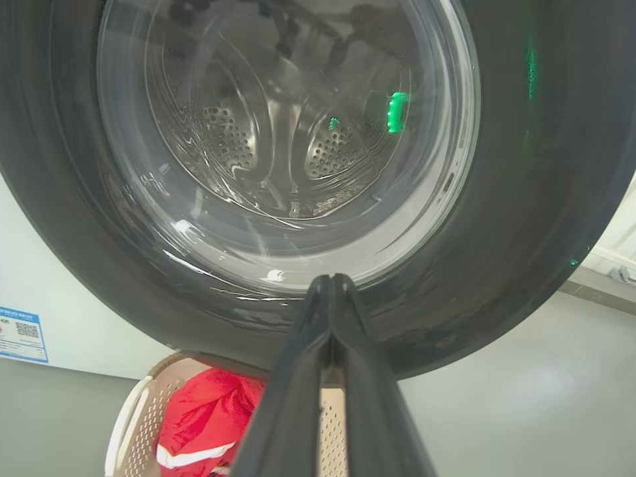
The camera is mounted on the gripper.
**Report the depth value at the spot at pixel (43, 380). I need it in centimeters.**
Depth: 49.4 centimeters.

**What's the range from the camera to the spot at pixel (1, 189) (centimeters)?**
32.1 centimeters, roughly.

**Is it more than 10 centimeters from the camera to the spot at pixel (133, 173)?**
Yes.

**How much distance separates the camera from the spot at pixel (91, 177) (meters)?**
Approximately 0.291 meters.

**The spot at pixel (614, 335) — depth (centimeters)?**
I'd say 119.4 centimeters.

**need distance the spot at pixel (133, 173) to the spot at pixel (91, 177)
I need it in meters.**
Approximately 0.034 meters.

